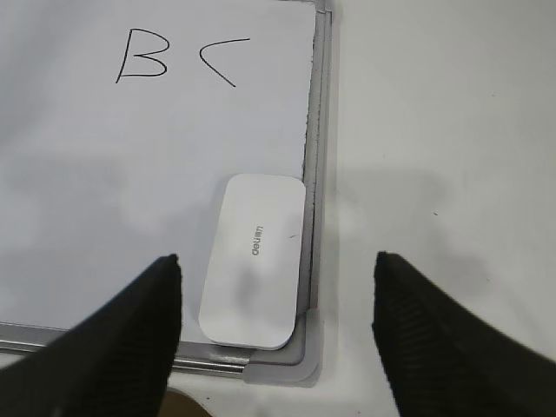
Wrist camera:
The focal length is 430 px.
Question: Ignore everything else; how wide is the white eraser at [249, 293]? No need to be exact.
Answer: approx. 6 cm

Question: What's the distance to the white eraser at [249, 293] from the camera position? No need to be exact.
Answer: approx. 28 cm

